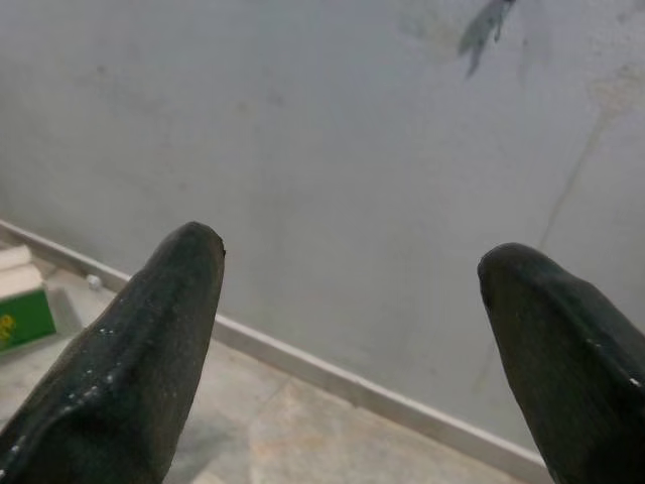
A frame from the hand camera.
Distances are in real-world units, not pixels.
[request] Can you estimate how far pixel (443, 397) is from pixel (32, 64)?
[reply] Approx. 114.3 cm.
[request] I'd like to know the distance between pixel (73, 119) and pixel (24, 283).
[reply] Approx. 39.3 cm.
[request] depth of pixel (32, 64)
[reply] Approx. 89.1 cm.
